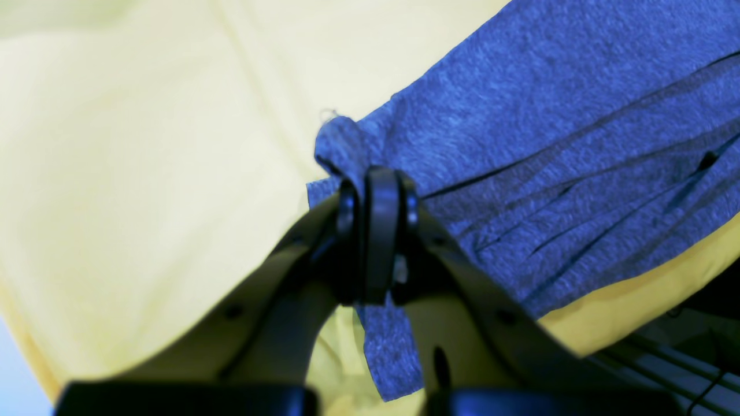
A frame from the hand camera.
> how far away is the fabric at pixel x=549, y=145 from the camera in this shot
21.8 centimetres.
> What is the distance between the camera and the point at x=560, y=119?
22.2 centimetres.
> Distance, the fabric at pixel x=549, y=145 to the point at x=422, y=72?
10.2 centimetres.
